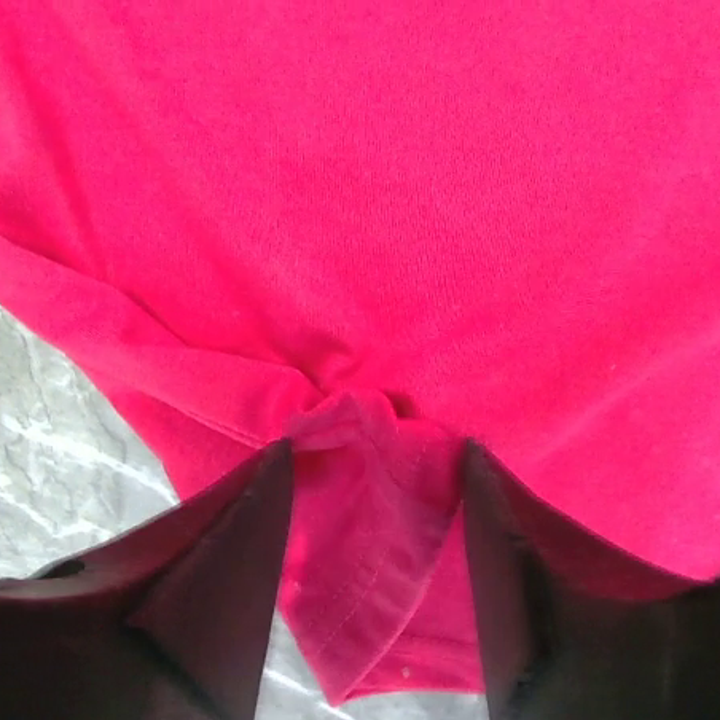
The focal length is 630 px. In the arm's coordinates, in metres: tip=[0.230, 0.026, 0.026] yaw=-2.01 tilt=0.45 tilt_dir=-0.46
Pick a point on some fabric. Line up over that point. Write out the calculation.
Fabric: pixel (577, 234)
Going straight down, the gripper lands at: (374, 446)
Error right in the picture ≈ 0.047 m
Error up in the picture ≈ 0.050 m
Picture right, in the arm's axes = (cos(yaw), sin(yaw)) = (cos(-2.01), sin(-2.01)) = (-0.425, -0.905)
Picture up, in the arm's axes = (-sin(yaw), cos(yaw)) = (0.905, -0.425)
Move = error right × picture right + error up × picture up = 0.047 × (-0.425, -0.905) + 0.050 × (0.905, -0.425) = (0.025, -0.064) m
Goal = tip + move = (0.230, 0.026) + (0.025, -0.064) = (0.255, -0.038) m
Distance to move = √(0.025² + (-0.064)²) = 0.069 m
Already lined up (within 0.02 m)? 0.069 ≥ 0.02, so no
